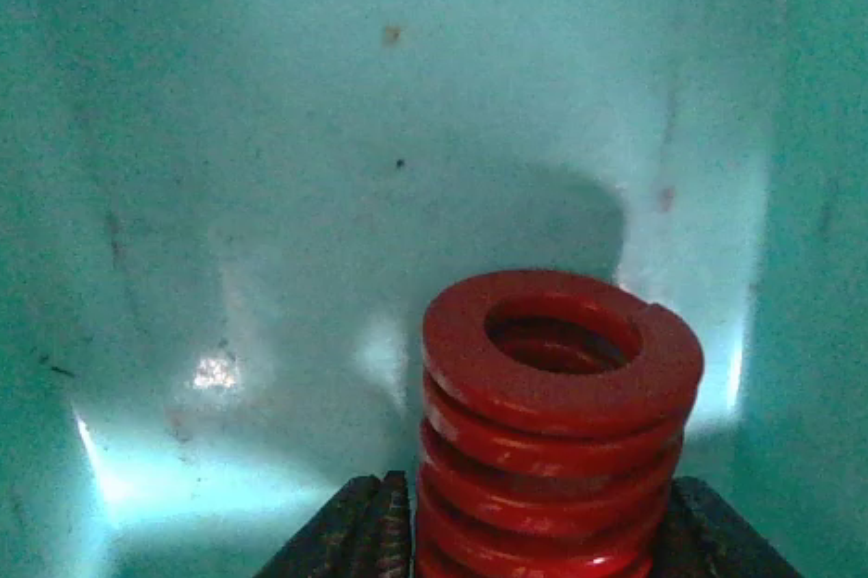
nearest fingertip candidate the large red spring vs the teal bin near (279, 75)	large red spring
